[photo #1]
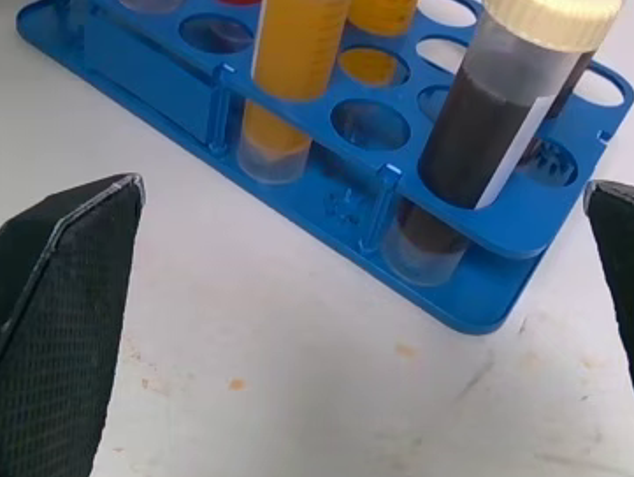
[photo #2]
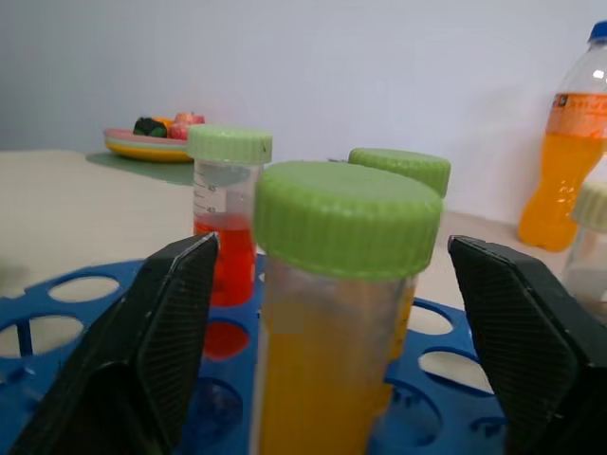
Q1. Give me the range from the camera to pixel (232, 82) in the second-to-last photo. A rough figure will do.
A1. It's about 236 millimeters away.

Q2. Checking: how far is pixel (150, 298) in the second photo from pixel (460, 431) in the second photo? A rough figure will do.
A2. About 94 millimeters apart.

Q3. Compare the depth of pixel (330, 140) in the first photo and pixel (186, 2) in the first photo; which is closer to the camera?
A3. Pretty sure it's pixel (330, 140) in the first photo.

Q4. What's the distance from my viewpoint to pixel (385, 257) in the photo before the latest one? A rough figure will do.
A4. Somewhere near 250 millimeters.

